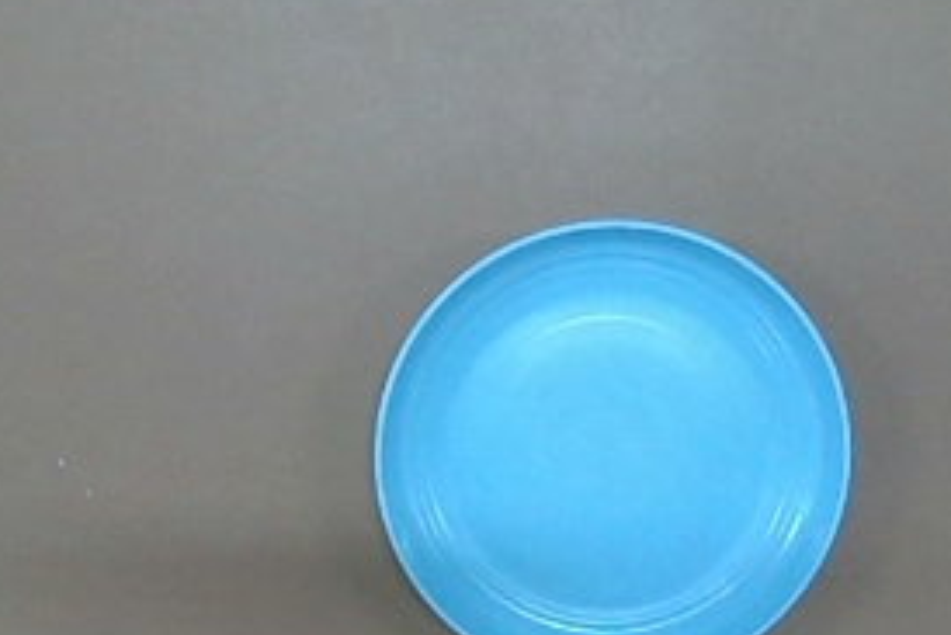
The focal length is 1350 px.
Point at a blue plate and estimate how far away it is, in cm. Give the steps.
Pixel: (616, 425)
Endpoints: (376, 454), (848, 454)
Apparent size = 848 - 376 = 472 px
Actual size ≈ 19.6 cm
Depth = focal length · actual size / apparent size = 1350 · 19.6 / 472 = 56.1 cm
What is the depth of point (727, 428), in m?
0.574
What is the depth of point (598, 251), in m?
0.557
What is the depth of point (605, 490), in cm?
58.0
